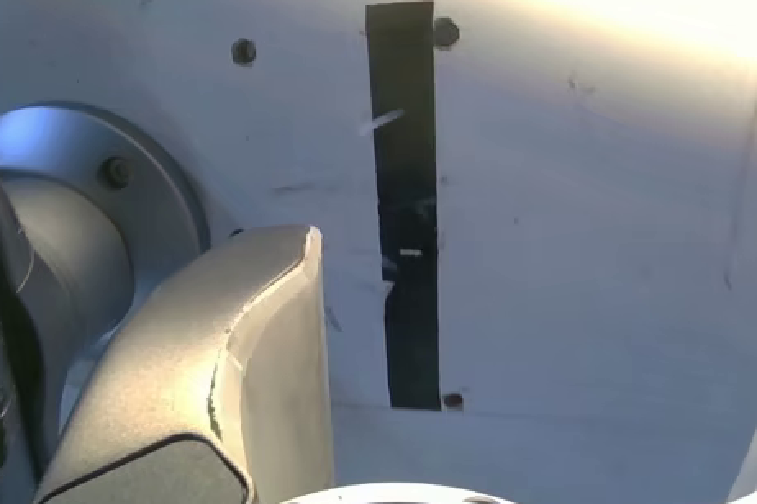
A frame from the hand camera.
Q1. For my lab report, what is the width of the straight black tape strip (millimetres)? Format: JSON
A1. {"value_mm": 20}

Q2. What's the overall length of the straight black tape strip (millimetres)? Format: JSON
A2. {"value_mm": 150}

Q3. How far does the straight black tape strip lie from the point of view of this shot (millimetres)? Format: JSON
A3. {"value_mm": 221}

